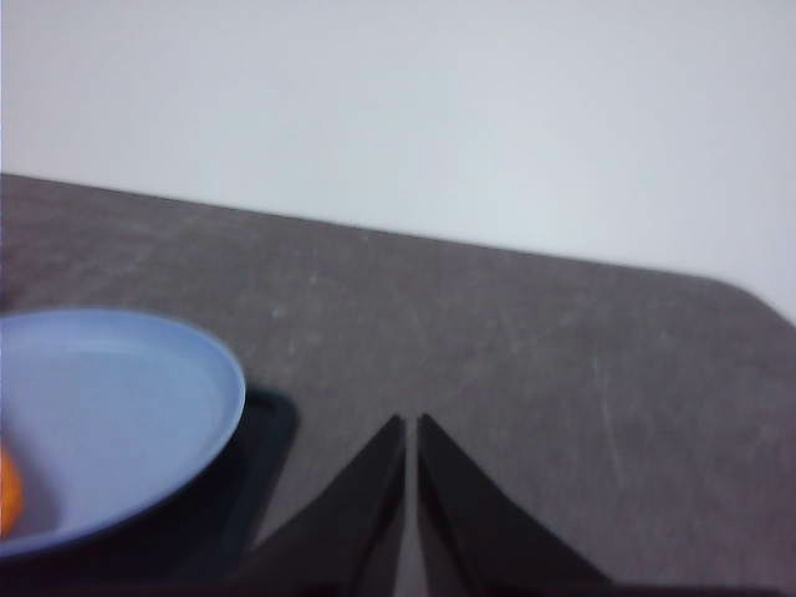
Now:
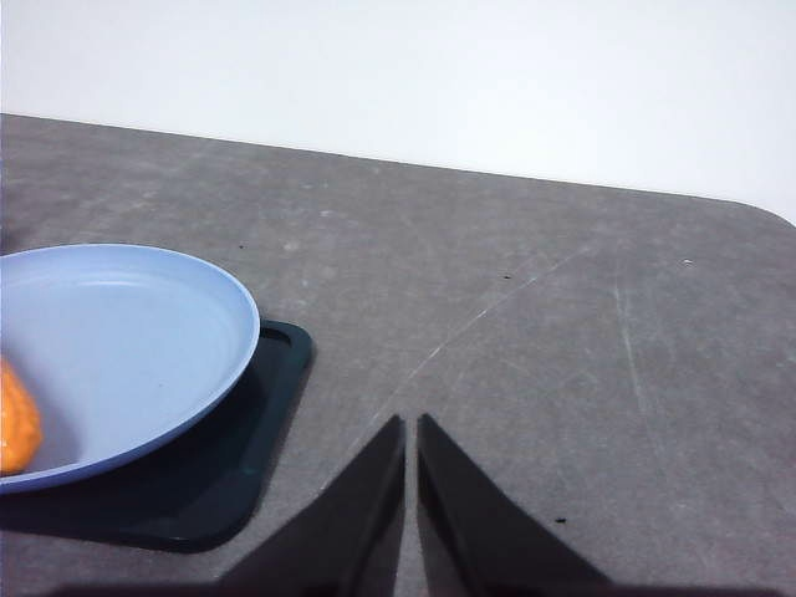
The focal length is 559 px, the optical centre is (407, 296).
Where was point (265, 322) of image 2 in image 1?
[250, 391]
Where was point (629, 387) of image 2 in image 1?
[608, 462]
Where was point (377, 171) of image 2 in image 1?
[366, 239]
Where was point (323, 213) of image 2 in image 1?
[312, 280]
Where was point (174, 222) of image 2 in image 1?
[165, 285]
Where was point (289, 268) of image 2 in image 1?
[276, 334]
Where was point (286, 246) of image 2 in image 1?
[274, 313]
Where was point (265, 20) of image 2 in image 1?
[264, 97]
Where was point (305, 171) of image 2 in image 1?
[296, 237]
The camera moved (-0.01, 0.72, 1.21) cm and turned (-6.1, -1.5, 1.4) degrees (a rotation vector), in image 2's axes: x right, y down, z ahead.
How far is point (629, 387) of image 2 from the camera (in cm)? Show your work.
In image 1: (608, 462)
Lens distortion: small
Corrected for the turn = (608, 462) rotated by (6.1, 1.5, -1.4) degrees = (623, 395)
Parallax in y = 395 - 387 = 8 px, too small to triangulate
Estimated depth: about 36.6 cm
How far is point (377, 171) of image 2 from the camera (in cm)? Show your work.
In image 1: (366, 239)
Lens distortion: small
Corrected for the turn = (366, 239) rotated by (6.1, 1.5, -1.4) degrees = (378, 179)
Parallax in y = 179 - 171 = 8 px, too small to triangulate
Estimated depth: about 69.4 cm
